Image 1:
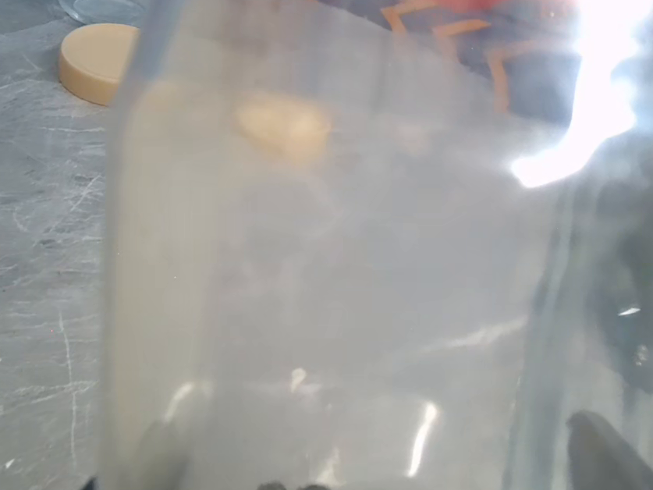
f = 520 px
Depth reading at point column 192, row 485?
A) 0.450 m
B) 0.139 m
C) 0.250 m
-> C)
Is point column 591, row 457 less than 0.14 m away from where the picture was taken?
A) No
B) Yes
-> B)
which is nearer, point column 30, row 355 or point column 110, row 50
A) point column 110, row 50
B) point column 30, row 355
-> B)
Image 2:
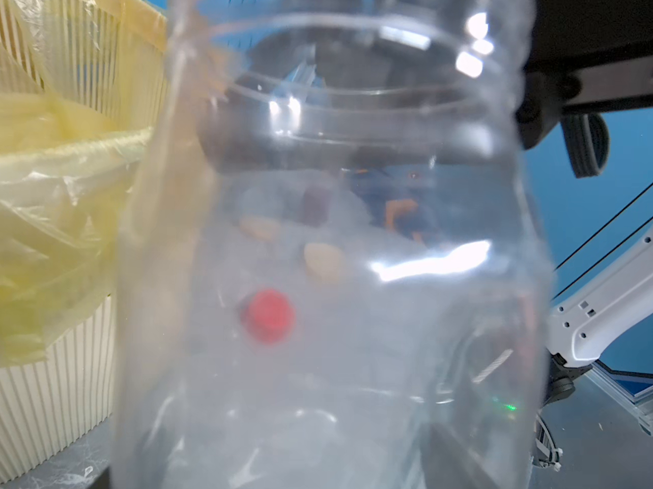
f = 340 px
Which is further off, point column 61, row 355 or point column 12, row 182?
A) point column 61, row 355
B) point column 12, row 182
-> A)
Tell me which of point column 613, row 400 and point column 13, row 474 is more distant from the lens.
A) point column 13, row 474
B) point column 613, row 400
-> B)
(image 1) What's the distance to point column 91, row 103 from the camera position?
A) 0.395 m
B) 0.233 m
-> A)
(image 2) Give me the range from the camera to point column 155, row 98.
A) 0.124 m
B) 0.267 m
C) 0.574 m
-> B)
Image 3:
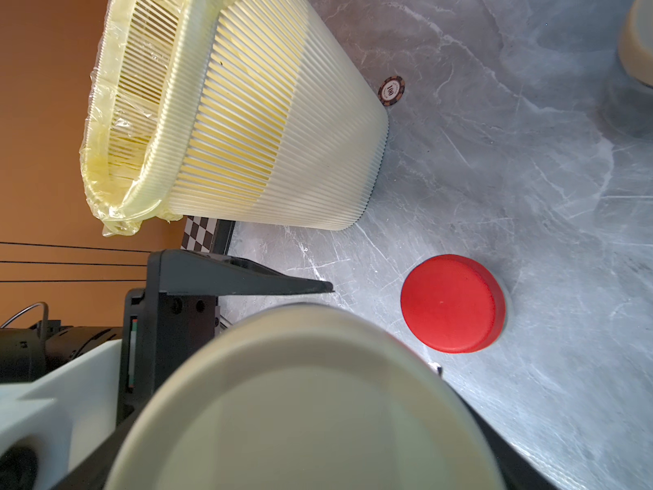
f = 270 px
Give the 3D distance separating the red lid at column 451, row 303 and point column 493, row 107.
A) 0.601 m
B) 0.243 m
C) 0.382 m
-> B)
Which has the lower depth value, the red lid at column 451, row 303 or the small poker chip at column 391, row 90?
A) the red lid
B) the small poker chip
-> A)
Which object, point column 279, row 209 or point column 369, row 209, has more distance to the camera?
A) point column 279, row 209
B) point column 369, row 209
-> B)
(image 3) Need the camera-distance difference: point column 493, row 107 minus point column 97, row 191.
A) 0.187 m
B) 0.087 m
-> B)
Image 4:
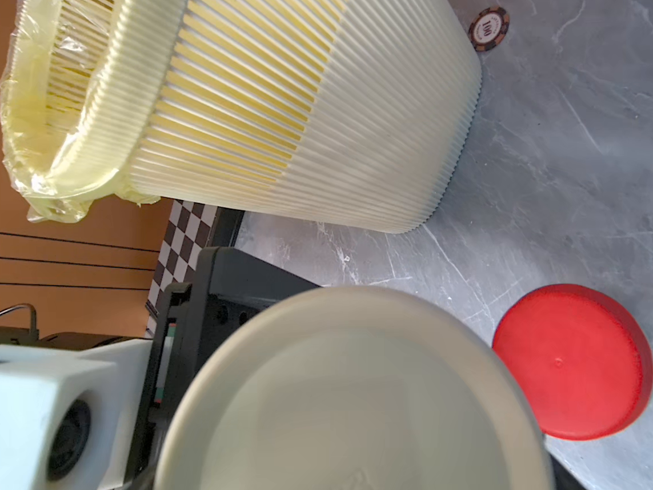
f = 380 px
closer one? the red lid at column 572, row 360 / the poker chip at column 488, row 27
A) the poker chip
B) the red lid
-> B)
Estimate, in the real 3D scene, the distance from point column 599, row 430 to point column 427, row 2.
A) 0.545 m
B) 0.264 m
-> B)
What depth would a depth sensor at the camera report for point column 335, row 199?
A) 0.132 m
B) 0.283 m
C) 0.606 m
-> B)
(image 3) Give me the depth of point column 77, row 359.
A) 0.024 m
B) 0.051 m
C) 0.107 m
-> C)
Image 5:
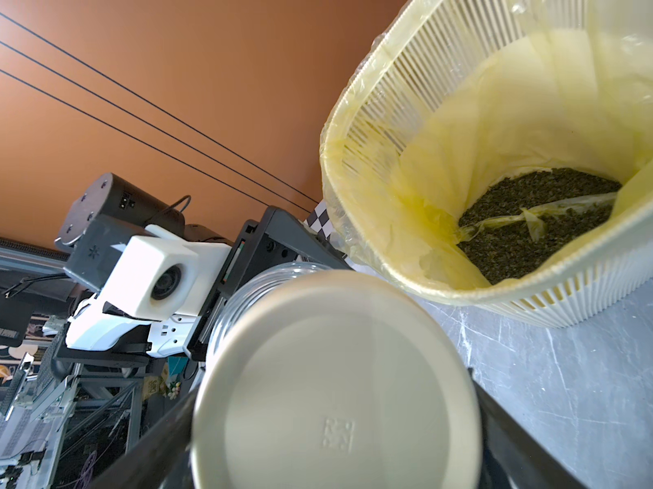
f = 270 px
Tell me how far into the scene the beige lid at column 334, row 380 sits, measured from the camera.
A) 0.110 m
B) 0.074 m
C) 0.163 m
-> B)
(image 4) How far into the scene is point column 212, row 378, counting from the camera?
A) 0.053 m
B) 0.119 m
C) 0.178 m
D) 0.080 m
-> D)
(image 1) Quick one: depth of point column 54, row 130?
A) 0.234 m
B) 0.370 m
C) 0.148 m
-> B)
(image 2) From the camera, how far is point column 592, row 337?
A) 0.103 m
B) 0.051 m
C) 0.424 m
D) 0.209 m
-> C)
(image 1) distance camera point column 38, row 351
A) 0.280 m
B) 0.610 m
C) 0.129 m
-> A)
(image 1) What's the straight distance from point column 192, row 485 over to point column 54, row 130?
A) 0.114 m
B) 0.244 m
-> B)
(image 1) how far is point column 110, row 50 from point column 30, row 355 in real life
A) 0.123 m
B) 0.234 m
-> B)
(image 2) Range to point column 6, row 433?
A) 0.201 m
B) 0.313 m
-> A)
